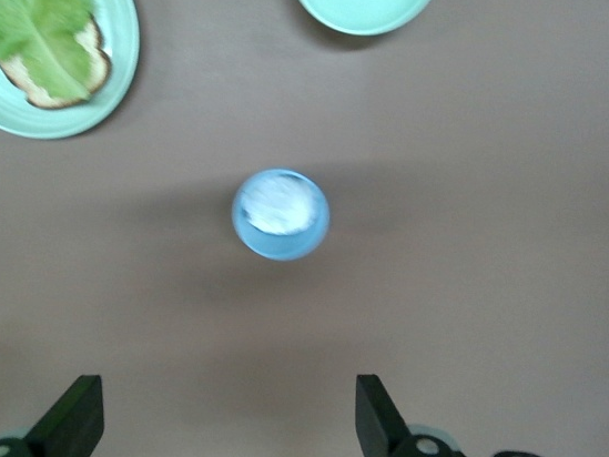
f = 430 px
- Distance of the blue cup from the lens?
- 17.0 in
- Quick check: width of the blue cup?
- 3.8 in
